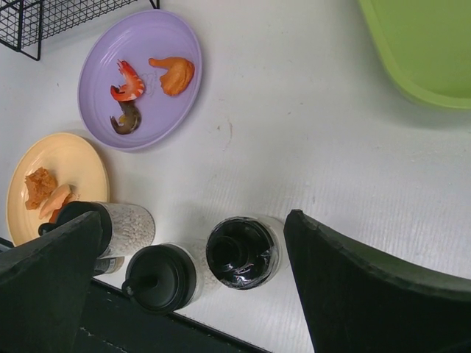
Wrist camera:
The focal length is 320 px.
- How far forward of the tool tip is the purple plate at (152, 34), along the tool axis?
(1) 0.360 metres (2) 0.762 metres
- (1) 0.360 metres
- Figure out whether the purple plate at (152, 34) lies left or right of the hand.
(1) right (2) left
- (2) left
